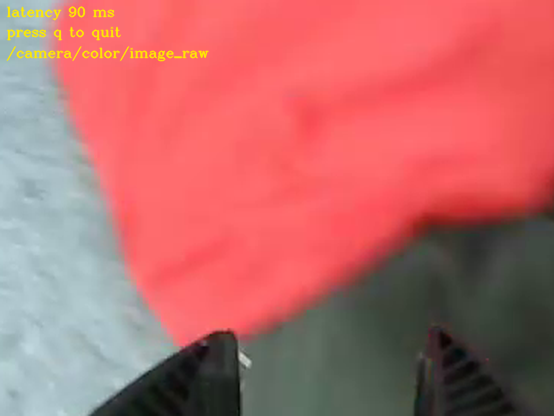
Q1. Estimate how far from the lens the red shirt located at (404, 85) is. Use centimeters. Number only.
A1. 18.4

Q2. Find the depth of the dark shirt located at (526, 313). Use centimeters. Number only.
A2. 18.4

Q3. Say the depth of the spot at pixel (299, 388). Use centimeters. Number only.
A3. 19.8

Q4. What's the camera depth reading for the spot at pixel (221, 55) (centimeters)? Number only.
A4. 20.5

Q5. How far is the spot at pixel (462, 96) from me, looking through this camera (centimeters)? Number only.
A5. 18.0

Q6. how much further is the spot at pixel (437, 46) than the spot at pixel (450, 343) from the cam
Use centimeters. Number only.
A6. 5.2

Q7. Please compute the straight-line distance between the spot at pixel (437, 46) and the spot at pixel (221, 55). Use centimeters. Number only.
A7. 6.3

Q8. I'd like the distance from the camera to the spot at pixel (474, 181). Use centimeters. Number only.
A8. 17.8

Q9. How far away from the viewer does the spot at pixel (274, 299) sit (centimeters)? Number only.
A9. 19.3

